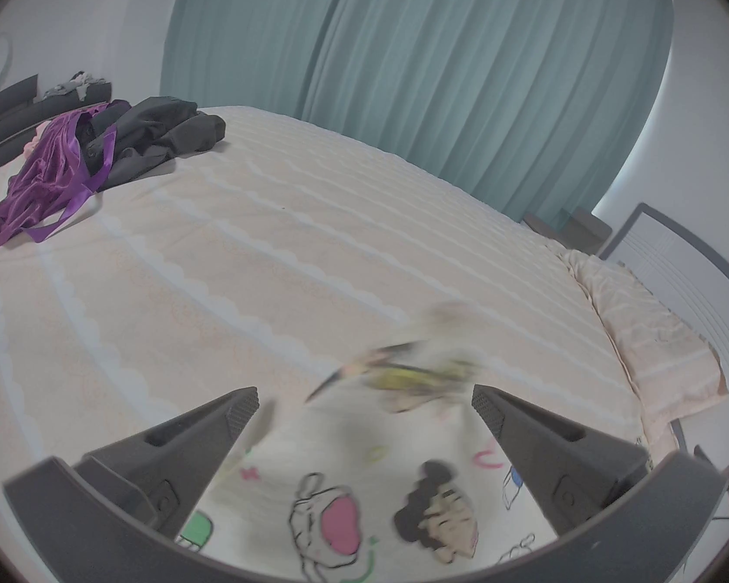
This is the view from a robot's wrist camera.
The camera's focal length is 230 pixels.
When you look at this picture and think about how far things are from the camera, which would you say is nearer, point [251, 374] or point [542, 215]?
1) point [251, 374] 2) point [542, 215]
1) point [251, 374]
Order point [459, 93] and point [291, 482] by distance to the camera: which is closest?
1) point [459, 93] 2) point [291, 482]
2) point [291, 482]
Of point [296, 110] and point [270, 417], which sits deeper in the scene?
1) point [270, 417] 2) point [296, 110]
2) point [296, 110]
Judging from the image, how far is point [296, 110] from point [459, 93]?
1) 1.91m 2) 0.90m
2) 0.90m
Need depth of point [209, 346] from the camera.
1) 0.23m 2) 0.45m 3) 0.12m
3) 0.12m
